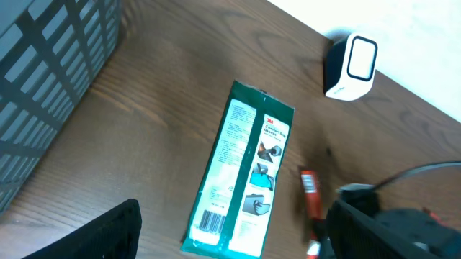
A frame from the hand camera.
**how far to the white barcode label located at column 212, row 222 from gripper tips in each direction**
32 mm to the left, 220 mm down, 194 mm forward

